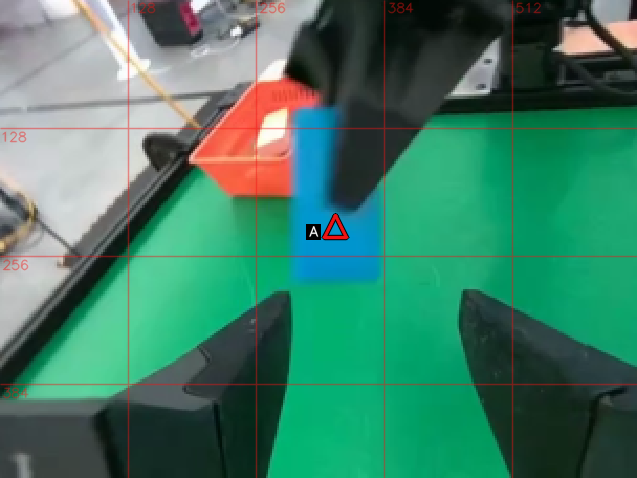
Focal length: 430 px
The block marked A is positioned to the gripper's left.
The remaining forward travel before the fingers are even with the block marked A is 2.2 inches.
